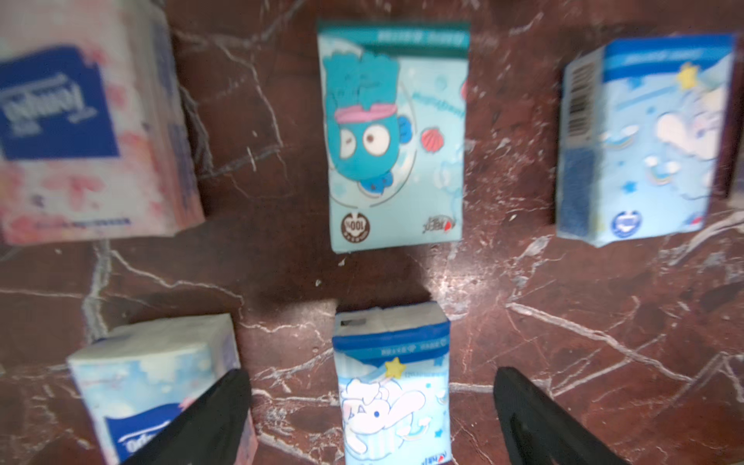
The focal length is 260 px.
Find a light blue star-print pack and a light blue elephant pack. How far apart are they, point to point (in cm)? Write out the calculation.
Light blue star-print pack: at (644, 102), depth ≈ 9.8 cm
Light blue elephant pack: at (391, 344), depth ≈ 11.1 cm
Difference in the image plane ≈ 13.1 cm
Depth difference = 11.1 - 9.8 = 1.3 cm
Straight-line distance = sqrt(difference in the image plane^2 + depth difference^2) = sqrt(13.1^2 + 1.3^2) = 13.2 cm
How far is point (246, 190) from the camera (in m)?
0.116
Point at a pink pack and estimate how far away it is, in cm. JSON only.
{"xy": [97, 168], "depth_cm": 8.3}
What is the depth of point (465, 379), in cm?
15.1
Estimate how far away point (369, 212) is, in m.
0.096
